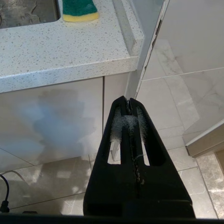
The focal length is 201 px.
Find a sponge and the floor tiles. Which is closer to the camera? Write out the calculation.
Sponge: pixel (78, 8), depth ≈ 32.4 cm
Floor tiles: pixel (175, 118), depth ≈ 60.3 cm
Comparison: 32.4 < 60.3
Closer to the camera: sponge
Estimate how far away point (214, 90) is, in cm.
46.5
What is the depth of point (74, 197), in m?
0.965
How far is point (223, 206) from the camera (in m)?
0.984
